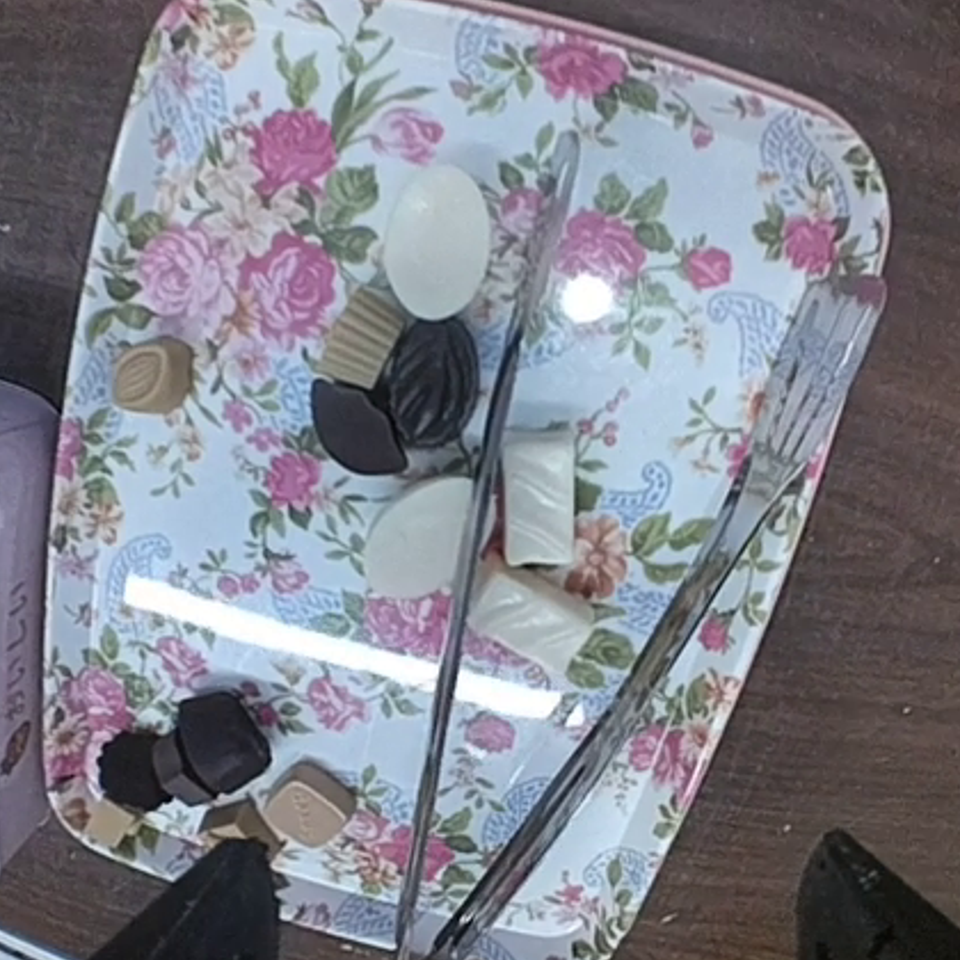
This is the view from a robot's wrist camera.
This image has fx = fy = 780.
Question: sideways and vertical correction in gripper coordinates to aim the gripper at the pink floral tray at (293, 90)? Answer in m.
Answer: Left: 0.067 metres, up: 0.106 metres

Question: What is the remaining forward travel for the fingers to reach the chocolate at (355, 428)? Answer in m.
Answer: 0.127 metres

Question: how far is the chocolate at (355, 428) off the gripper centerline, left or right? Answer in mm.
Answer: Left: 46 millimetres

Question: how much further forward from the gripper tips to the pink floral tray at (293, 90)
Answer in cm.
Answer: 16.1 centimetres

